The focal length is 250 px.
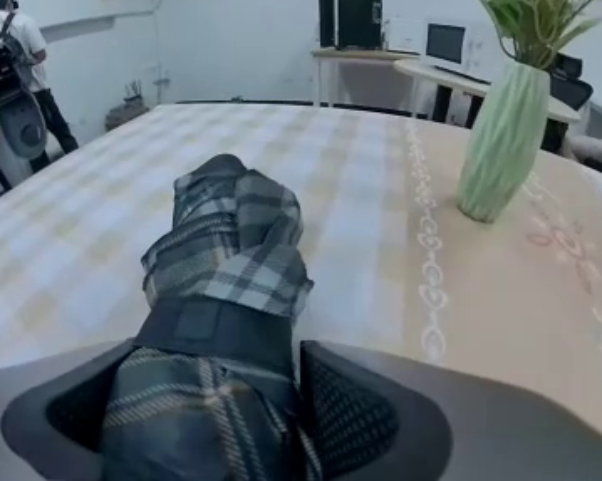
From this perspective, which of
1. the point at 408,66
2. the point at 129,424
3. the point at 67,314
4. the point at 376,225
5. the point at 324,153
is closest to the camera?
the point at 129,424

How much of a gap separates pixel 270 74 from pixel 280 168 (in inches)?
136.86

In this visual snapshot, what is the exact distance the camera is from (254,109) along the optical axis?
421mm

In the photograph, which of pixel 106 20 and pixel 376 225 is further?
pixel 106 20

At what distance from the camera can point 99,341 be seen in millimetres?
112

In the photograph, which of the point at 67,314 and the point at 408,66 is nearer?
the point at 67,314

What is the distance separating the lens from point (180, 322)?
79 mm

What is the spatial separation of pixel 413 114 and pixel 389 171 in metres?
3.23

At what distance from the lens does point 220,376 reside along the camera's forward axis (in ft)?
0.23

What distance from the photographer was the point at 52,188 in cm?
22.7

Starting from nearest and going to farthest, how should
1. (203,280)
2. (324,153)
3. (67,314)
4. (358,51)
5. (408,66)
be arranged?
1. (203,280)
2. (67,314)
3. (324,153)
4. (408,66)
5. (358,51)

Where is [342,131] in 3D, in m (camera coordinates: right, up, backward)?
(0.063, 0.147, -0.341)

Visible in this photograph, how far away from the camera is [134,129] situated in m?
0.38

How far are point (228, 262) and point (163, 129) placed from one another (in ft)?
1.28

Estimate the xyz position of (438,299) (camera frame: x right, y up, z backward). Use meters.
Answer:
(0.086, -0.036, -0.159)

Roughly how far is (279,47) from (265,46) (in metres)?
0.18

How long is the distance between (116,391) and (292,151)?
283 millimetres

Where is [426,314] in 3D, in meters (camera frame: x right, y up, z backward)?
(0.075, -0.043, -0.151)

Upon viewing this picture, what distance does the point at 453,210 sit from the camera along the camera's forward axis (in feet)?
0.73

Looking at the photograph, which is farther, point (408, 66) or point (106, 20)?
point (106, 20)

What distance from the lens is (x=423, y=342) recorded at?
0.14 metres

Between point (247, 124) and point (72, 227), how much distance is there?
0.29m

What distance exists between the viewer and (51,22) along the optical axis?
1.27 m
